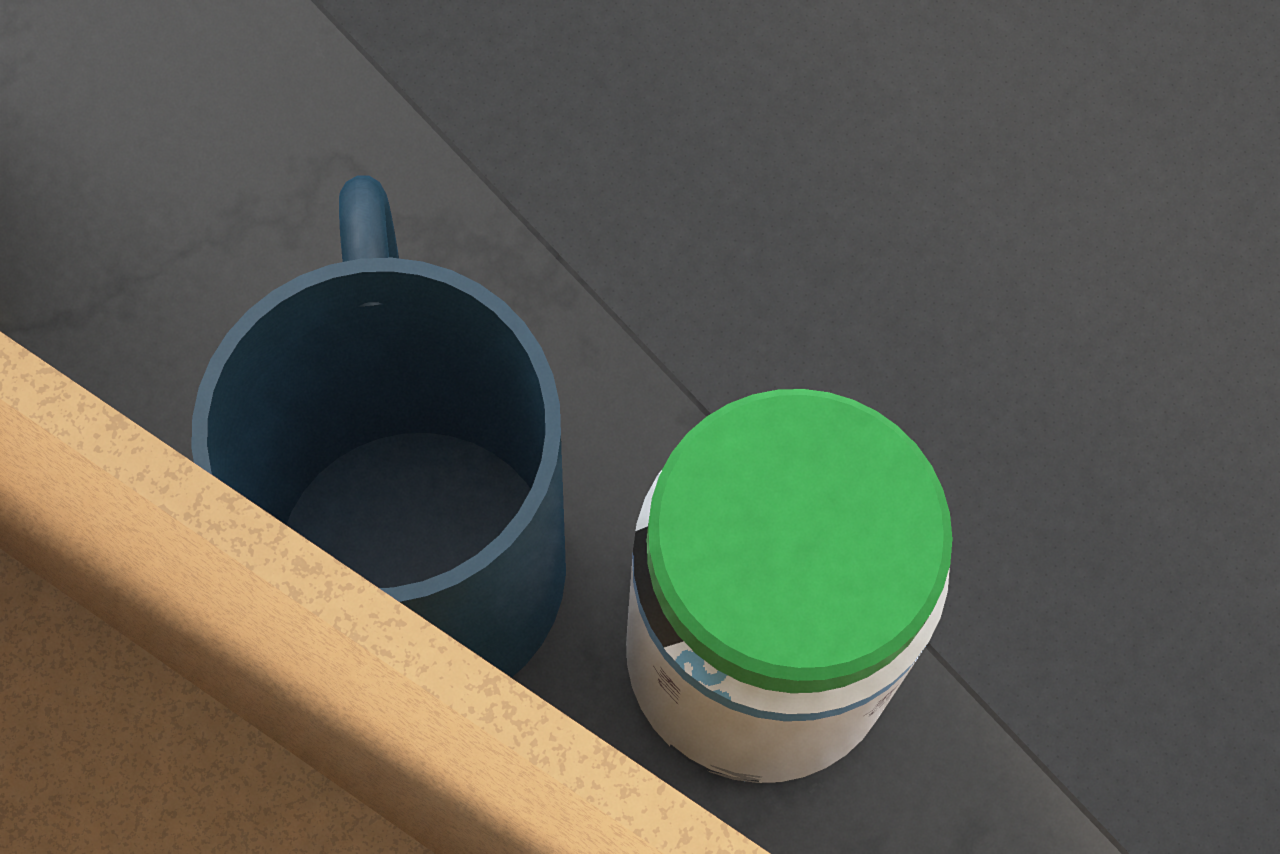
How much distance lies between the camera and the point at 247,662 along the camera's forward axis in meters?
0.359

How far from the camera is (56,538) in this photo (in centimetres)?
38.0

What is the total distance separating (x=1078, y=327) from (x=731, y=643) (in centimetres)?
109.3

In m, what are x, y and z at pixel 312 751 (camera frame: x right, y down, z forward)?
(-0.070, 0.069, 0.432)

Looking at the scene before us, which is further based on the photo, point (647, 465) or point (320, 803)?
point (647, 465)

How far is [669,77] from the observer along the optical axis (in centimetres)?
148.5

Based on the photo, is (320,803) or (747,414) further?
(320,803)

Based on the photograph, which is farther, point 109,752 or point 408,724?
point 109,752

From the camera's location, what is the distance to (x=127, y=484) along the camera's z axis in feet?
0.864

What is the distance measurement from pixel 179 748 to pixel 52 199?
14.9 cm

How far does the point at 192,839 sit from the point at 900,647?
0.180 meters

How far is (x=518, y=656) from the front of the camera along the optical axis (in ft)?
1.533

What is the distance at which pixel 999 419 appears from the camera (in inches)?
55.13

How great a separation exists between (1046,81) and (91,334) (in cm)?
110.2

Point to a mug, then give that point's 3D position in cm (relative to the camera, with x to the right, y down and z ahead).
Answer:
(400,434), at (-5.9, 0.2, 49.5)

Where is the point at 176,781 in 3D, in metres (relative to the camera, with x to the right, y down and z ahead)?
(-0.107, 0.082, 0.466)

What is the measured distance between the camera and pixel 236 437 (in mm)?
421

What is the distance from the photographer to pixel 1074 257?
1444 mm
